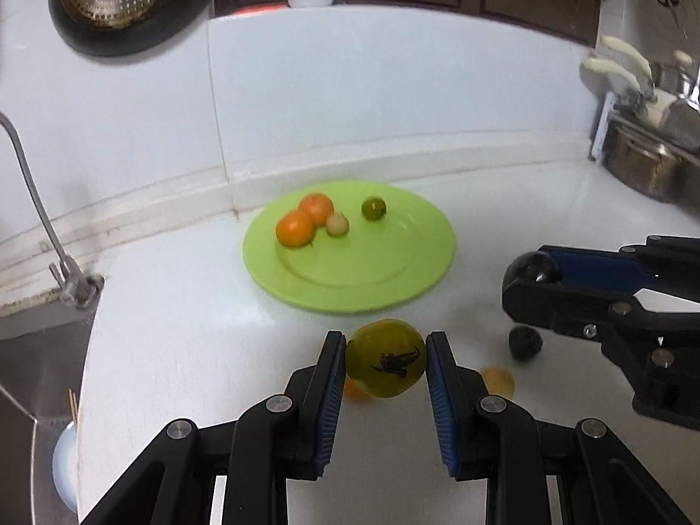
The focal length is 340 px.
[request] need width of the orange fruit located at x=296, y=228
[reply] 40 millimeters
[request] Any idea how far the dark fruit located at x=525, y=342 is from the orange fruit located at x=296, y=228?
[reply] 236 millimeters
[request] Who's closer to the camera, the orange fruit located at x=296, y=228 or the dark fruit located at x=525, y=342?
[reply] the dark fruit
